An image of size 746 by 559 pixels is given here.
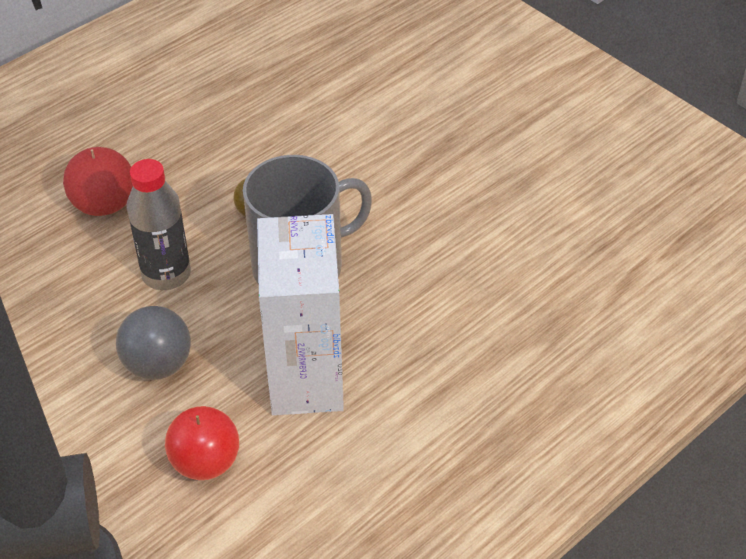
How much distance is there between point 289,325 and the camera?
1.039 m

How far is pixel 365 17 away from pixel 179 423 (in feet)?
2.103

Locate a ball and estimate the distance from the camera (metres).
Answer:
(153, 342), 1.112 metres

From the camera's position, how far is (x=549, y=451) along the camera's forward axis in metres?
1.106

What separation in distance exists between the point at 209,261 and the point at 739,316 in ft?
1.684

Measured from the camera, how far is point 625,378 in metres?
1.158

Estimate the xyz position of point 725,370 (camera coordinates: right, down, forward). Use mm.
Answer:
(322, 83, 1163)

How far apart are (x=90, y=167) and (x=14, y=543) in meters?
0.462

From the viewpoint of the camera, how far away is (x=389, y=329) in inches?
47.11

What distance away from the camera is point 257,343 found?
3.892ft

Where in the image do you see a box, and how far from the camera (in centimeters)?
(301, 313), 102.8 centimeters

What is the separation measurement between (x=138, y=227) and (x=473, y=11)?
21.86 inches

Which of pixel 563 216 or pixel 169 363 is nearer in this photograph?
pixel 169 363

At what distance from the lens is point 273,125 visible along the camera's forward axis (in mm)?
1385

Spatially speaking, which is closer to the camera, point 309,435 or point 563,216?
point 309,435

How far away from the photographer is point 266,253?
103.9 centimetres

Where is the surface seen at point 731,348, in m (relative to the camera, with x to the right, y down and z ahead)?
(0.333, 0.064, 1.180)

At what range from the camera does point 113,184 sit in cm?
125.5

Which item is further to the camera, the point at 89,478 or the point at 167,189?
the point at 167,189
